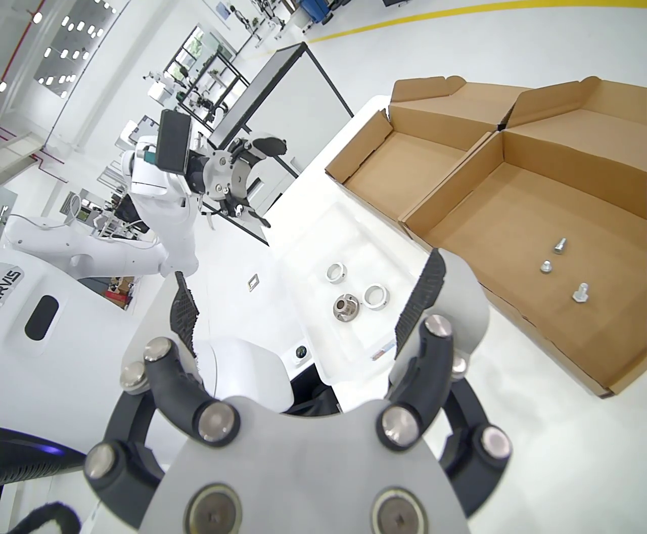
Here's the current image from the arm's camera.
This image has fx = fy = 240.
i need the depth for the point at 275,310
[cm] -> About 176.0 centimeters from the camera.
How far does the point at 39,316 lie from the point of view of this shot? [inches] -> Roughly 11.5 inches from the viewpoint.
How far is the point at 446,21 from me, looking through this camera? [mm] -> 1863 millimeters or so.
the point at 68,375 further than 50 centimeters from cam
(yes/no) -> No
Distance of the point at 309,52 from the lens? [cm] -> Close to 86.1 centimeters.
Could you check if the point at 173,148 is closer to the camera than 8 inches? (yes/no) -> No
